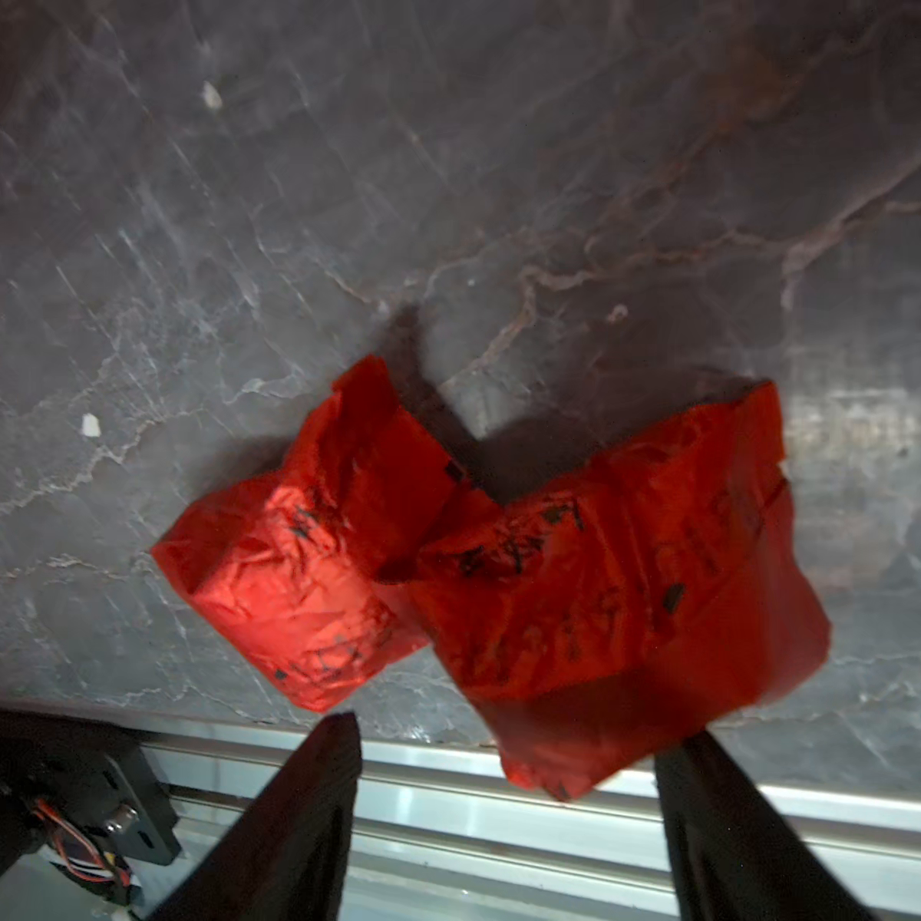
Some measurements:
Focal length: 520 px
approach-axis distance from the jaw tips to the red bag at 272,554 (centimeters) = 2.2
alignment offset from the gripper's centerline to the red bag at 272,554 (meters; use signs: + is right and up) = [-0.047, 0.025]
